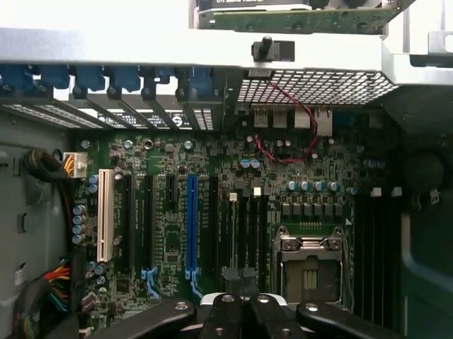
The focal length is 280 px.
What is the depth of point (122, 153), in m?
0.272
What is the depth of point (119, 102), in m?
0.174
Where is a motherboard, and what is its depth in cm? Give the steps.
Location: (203, 206)
Opposite edges: (75, 230), (353, 209)
Apparent size = √((353 − 75)² + (230 − 209)²) = 279 px
Real size ≈ 27.0 cm
Depth = focal length × real size / apparent size = 280 × 27.0 / 279 = 27.1 cm
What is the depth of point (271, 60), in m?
0.126
